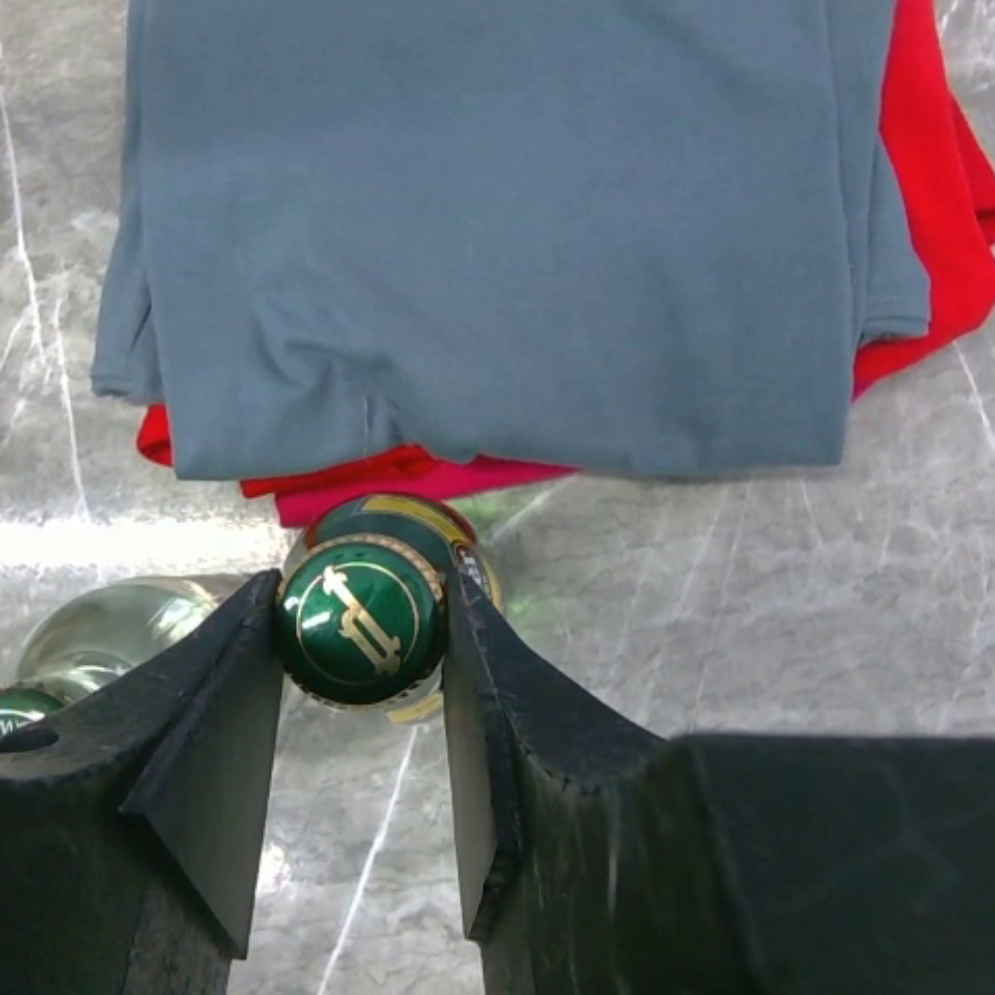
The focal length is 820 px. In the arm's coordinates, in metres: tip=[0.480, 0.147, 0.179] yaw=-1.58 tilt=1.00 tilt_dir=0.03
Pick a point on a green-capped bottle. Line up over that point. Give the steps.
Green-capped bottle: pixel (363, 627)
Spot straight below the gripper: (361, 593)
Gap right in the image ≈ 0.002 m
Gap up in the image ≈ -0.005 m
Image right, in the arm's axes = (cos(yaw), sin(yaw)) = (cos(-1.58), sin(-1.58)) = (-0.009, -1.000)
Image up, in the arm's axes = (-sin(yaw), cos(yaw)) = (1.000, -0.009)
Move = gap right × image right + gap up × image up = 0.002 × (-0.009, -1.000) + (-0.005) × (1.000, -0.009) = (-0.005, -0.002) m
Target = tip + move = (0.480, 0.147) + (-0.005, -0.002) = (0.475, 0.145) m
Length of the move = √((-0.005)² + (-0.002)²) = 0.005 m
Already lined up (within 0.02 m)? 0.005 < 0.02, so yes
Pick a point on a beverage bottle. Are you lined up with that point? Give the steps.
Beverage bottle: pixel (115, 627)
Spot straight below the gripper: (361, 593)
Gap right in the image ≈ -0.063 m
Gap up in the image ≈ -0.009 m
Image right, in the arm's axes = (cos(yaw), sin(yaw)) = (cos(-1.58), sin(-1.58)) = (-0.009, -1.000)
Image up, in the arm's axes = (-sin(yaw), cos(yaw)) = (1.000, -0.009)
Move = gap right × image right + gap up × image up = -0.063 × (-0.009, -1.000) + (-0.009) × (1.000, -0.009) = (-0.008, 0.063) m
Target = tip + move = (0.480, 0.147) + (-0.008, 0.063) = (0.472, 0.210) m
Length of the move = √((-0.008)² + 0.063²) = 0.064 m
Lined up (within 0.02 m)? 0.064 ≥ 0.02, so no
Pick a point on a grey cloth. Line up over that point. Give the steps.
Grey cloth: pixel (571, 233)
Spot straight below the gripper: (361, 593)
Gap right in the image ≈ 0.056 m
Gap up in the image ≈ 0.117 m
Image right, in the arm's axes = (cos(yaw), sin(yaw)) = (cos(-1.58), sin(-1.58)) = (-0.009, -1.000)
Image up, in the arm's axes = (-sin(yaw), cos(yaw)) = (1.000, -0.009)
Move = gap right × image right + gap up × image up = 0.056 × (-0.009, -1.000) + 0.117 × (1.000, -0.009) = (0.116, -0.057) m
Target = tip + move = (0.480, 0.147) + (0.116, -0.057) = (0.596, 0.090) m
Length of the move = √(0.116² + (-0.057)²) = 0.129 m
Already lined up (within 0.02 m)? 0.129 ≥ 0.02, so no
